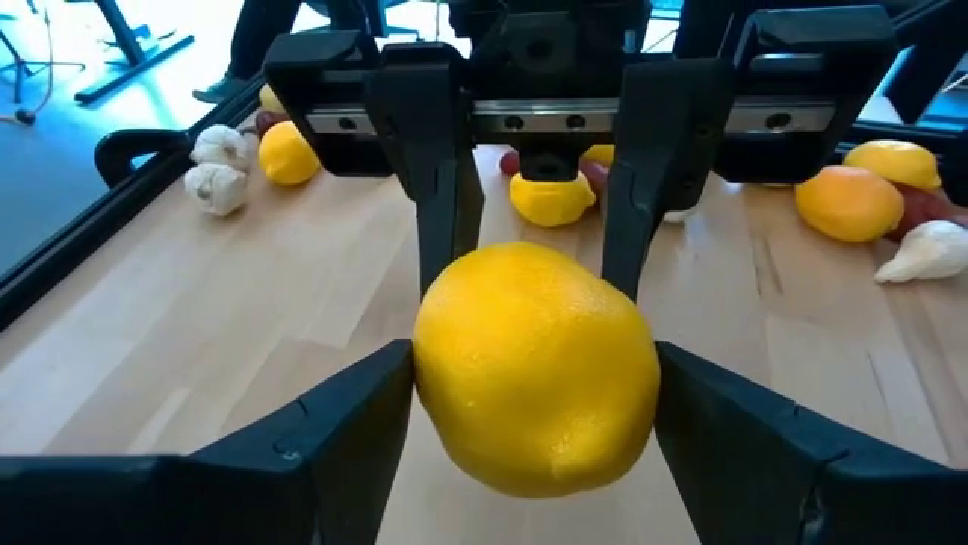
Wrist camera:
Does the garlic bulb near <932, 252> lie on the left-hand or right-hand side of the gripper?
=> Right for the garlic bulb near <932, 252>.
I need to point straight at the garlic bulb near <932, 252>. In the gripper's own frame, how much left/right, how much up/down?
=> The gripper should go 32.1 cm to the right and 5.0 cm down.
